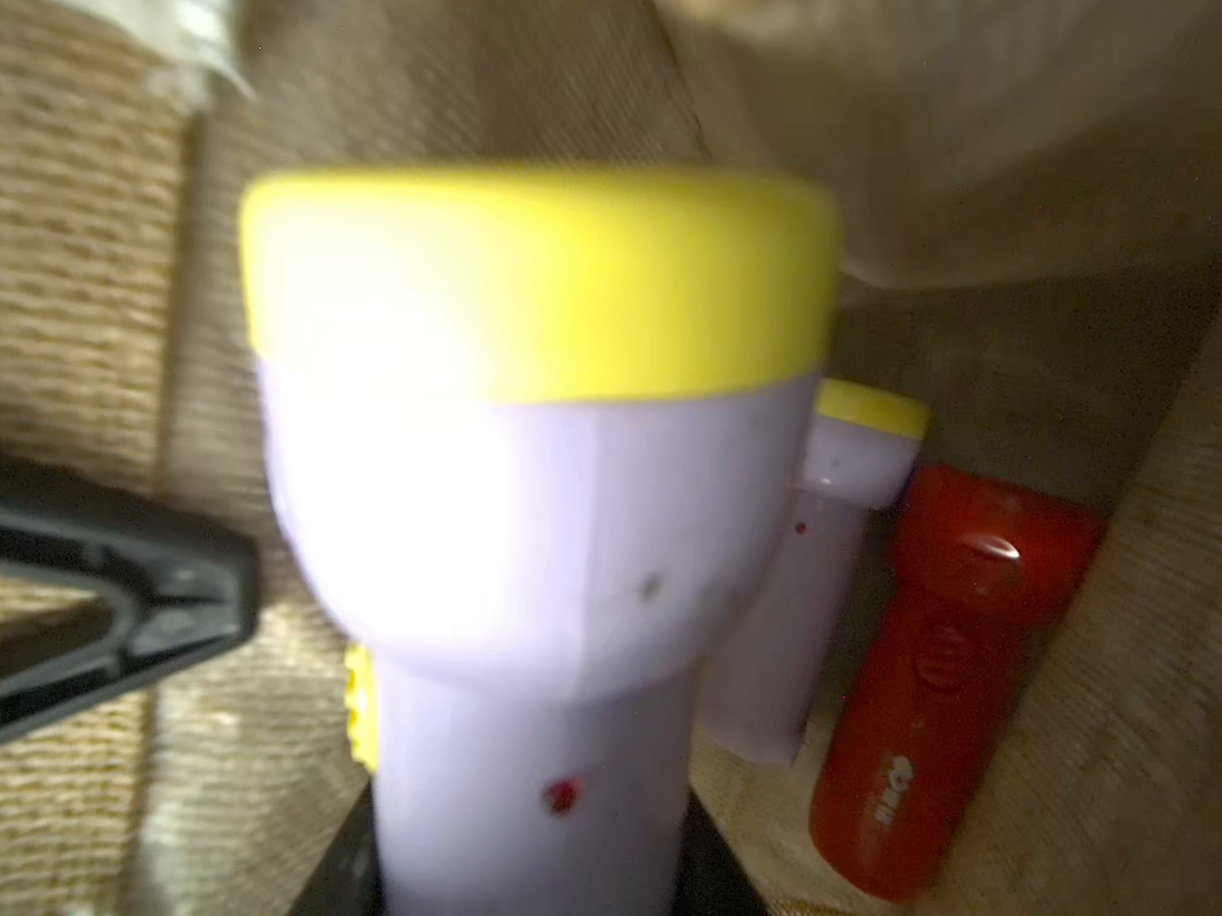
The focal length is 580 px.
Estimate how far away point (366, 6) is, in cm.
6.9
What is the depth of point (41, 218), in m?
0.06
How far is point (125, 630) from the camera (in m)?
0.07
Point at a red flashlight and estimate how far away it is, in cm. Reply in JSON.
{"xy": [993, 547], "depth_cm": 16.2}
